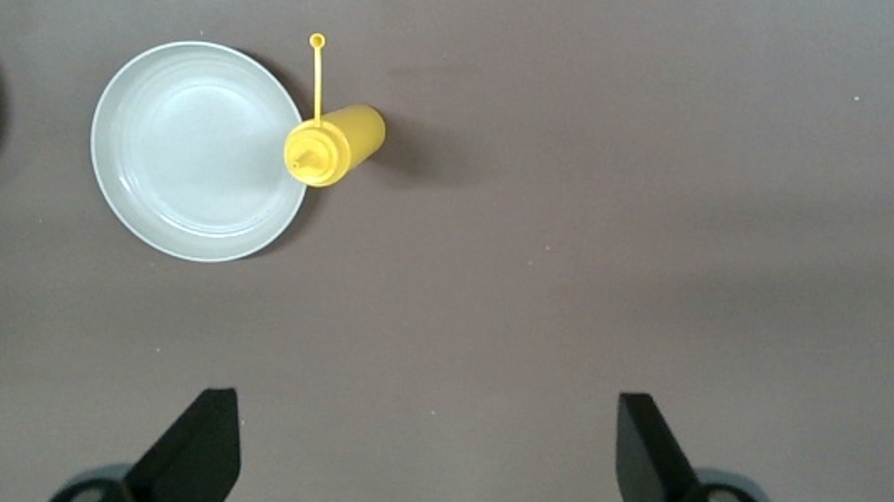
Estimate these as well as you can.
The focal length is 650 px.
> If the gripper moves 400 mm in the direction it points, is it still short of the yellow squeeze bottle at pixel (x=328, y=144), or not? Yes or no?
No.
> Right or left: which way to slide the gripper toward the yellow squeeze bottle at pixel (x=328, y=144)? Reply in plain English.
Measured against the claw, the yellow squeeze bottle at pixel (x=328, y=144) lies left.
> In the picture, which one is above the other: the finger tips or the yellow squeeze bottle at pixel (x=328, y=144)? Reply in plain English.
The yellow squeeze bottle at pixel (x=328, y=144) appears above the finger tips in the picture.
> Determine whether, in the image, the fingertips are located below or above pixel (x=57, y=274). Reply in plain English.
In the image, the fingertips are below pixel (x=57, y=274).
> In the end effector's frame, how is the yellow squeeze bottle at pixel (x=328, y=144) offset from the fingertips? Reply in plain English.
Using the gripper's own axes, the move from the fingertips to the yellow squeeze bottle at pixel (x=328, y=144) is 86 mm to the left, 46 mm up and 281 mm forward.
